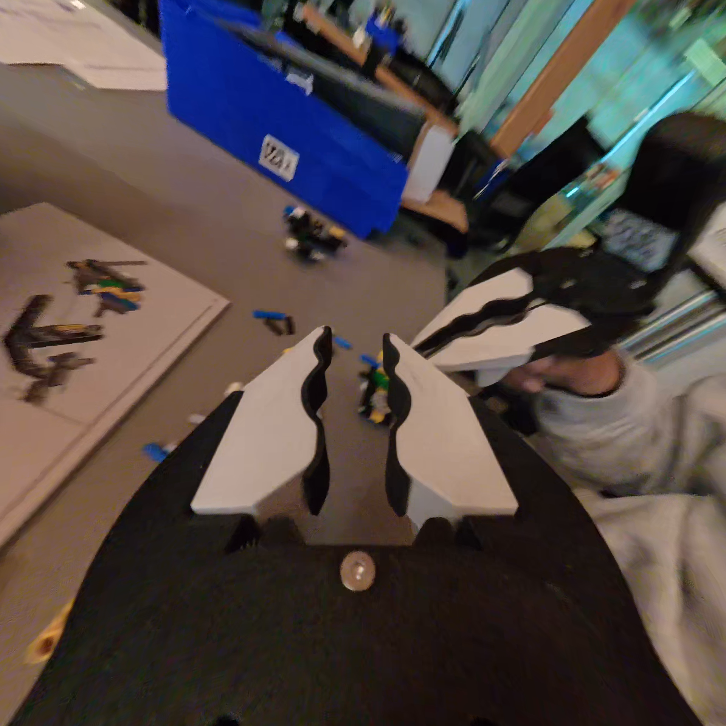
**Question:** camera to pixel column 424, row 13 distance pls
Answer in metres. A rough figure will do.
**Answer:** Its depth is about 4.69 metres.

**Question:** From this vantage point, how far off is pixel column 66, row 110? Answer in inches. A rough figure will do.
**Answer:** It's about 10 inches away.

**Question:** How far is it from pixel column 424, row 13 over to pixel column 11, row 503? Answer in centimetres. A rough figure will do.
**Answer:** About 719 centimetres, straight-line.

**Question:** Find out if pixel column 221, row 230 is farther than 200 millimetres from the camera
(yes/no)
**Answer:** yes

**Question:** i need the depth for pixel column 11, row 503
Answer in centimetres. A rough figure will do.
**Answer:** Roughly 12 centimetres from the viewpoint.

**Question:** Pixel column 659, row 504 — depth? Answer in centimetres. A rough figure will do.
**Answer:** Estimated at 23 centimetres.

